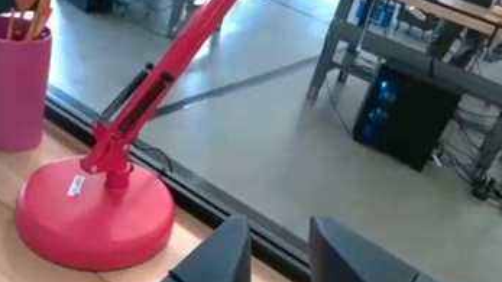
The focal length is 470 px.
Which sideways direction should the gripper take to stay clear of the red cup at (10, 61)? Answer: Right
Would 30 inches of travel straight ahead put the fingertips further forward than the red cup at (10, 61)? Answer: Yes
